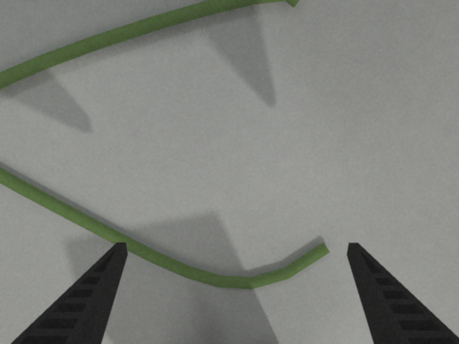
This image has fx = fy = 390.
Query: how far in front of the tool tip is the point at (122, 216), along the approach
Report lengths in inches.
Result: 1.6 inches
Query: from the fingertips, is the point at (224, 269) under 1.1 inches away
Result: no
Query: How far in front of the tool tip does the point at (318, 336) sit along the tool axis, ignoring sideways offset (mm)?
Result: 38 millimeters
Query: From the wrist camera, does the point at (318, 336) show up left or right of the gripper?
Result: right
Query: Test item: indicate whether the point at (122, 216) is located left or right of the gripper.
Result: left
